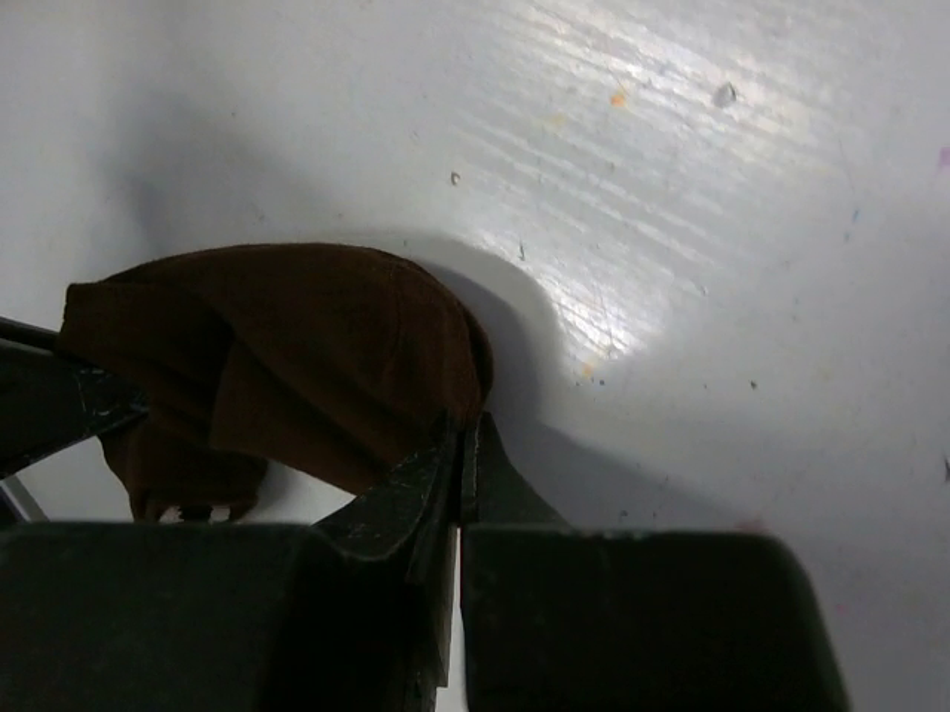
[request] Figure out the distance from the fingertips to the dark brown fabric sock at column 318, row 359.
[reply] 5 centimetres
